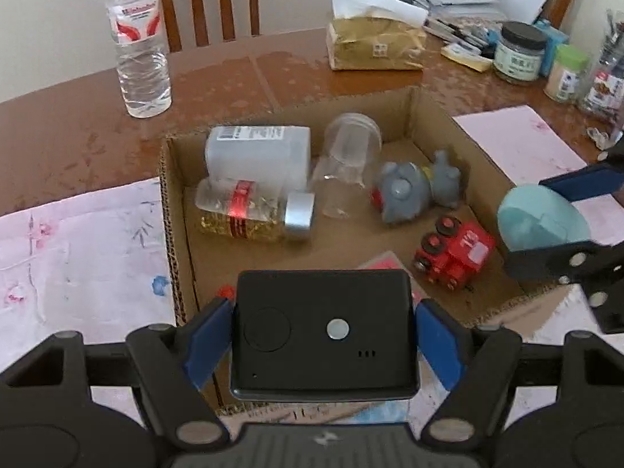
Hit the grey toy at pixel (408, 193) from its right side, as seen in the image: would it move toward the picture's middle? Answer in JSON. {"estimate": "yes"}
Is there more horizontal room between the red toy train and the right edge of the photo than between it and the left edge? Answer in JSON. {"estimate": "no"}
